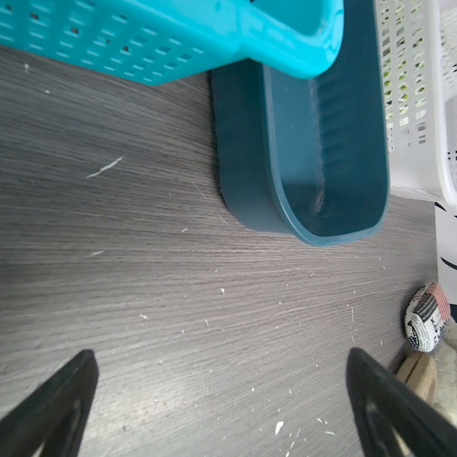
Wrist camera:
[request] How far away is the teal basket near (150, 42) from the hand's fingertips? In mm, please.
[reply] Around 122 mm.
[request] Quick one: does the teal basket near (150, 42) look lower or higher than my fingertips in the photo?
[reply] Higher.
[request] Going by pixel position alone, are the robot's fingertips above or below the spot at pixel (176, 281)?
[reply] Below.
